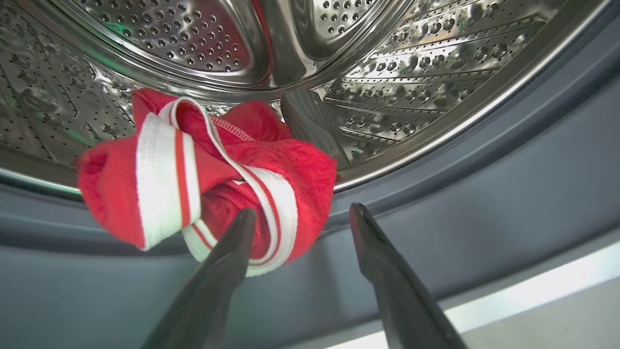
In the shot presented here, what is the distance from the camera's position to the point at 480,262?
0.353 ft

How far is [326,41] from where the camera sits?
319 mm

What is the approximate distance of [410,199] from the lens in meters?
0.14

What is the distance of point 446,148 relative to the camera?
0.14 m

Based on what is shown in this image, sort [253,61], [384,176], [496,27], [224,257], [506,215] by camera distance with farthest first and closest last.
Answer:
[253,61], [496,27], [384,176], [506,215], [224,257]

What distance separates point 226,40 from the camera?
303 mm

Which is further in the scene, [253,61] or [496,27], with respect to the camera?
[253,61]

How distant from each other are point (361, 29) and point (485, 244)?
0.30 m

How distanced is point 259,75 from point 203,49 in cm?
7.8

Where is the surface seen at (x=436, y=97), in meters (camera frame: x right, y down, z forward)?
(0.137, -0.076, 0.254)

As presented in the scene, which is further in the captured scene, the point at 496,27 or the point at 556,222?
the point at 496,27

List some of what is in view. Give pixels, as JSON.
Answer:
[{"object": "striped garment", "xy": [116, 184]}, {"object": "grey ring", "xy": [485, 204]}]

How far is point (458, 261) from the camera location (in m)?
0.11

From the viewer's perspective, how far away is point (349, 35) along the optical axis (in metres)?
0.32

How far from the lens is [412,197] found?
14.0cm

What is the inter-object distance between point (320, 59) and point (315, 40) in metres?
0.03

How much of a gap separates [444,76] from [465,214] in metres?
0.19

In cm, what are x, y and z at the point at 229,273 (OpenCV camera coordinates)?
(-2.6, 3.4, 7.7)
